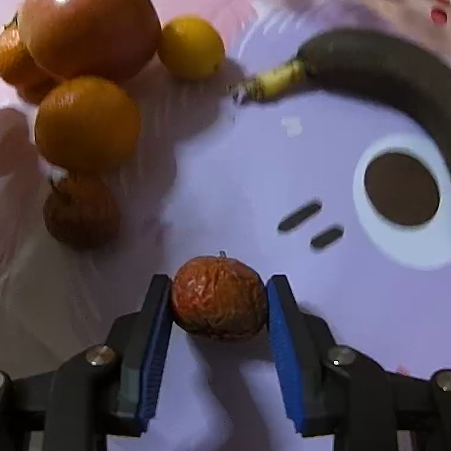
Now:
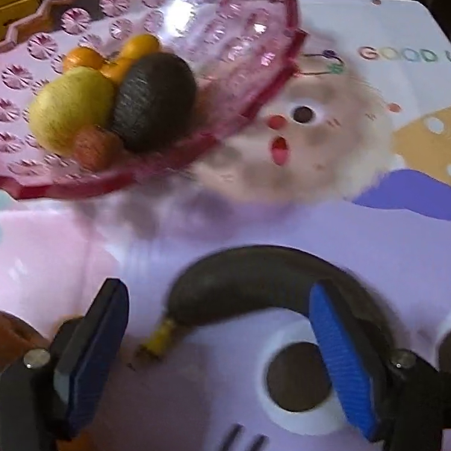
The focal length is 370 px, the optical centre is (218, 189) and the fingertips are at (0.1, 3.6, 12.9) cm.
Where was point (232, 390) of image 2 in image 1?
[328, 165]
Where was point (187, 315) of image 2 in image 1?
[318, 69]
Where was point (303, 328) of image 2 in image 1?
[428, 147]
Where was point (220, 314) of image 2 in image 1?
[349, 88]
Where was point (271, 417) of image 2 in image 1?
[357, 212]
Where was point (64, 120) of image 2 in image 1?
out of view
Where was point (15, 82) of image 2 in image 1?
out of view
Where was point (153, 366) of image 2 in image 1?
[255, 104]
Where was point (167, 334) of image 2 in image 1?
[287, 77]
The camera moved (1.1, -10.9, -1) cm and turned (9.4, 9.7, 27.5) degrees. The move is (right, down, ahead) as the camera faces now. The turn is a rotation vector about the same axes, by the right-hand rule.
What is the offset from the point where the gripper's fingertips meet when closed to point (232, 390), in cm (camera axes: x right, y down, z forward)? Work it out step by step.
In image 1: (328, 165)
Lens distortion: too large to triangulate
Estimated depth: about 17.8 cm
Right of the camera: about 0.7 cm
Down from the camera: about 10.8 cm
Offset = (right, down, depth) - fingertips = (0.7, 10.8, 17.8) - (0.1, 3.6, 12.9) = (0.6, 7.2, 4.9) cm
Is that point where the fingertips would close? no
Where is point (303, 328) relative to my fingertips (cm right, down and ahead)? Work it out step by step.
In image 1: (428, 147)
Lens distortion: too large to triangulate
Estimated depth: about 19.0 cm
Right of the camera: about 4.7 cm
Down from the camera: about 7.7 cm
Offset = (right, down, depth) - fingertips = (4.7, 7.7, 19.0) - (0.1, 3.6, 12.9) = (4.6, 4.1, 6.1) cm
Is that point where the fingertips would close? no
